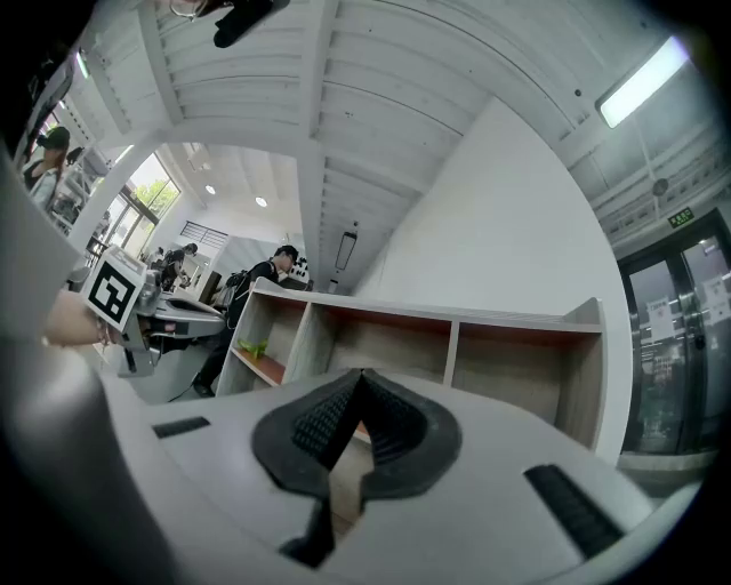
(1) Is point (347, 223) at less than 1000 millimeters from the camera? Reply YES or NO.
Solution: NO
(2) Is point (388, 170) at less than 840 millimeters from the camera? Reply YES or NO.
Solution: NO
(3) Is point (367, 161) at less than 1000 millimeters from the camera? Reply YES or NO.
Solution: NO
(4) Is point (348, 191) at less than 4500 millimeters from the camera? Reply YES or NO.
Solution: YES
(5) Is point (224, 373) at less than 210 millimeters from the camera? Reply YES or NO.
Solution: NO
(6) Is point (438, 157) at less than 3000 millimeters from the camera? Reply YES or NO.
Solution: YES
